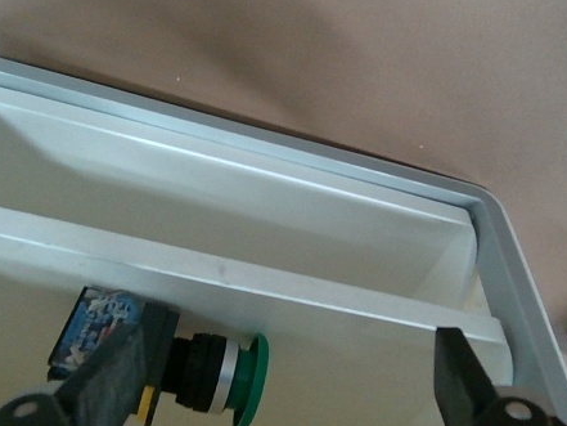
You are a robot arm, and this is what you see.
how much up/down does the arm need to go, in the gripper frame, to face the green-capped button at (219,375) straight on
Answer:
Down: 2.0 centimeters
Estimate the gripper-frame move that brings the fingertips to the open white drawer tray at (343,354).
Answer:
Right: 2.0 centimeters, then down: 2.3 centimeters, then forward: 4.8 centimeters
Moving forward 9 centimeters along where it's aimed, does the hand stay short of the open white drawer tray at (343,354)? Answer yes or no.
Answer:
No
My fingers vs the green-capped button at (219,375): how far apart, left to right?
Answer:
Left: 2.9 centimeters
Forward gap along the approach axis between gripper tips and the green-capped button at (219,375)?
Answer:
Approximately 2.4 centimeters
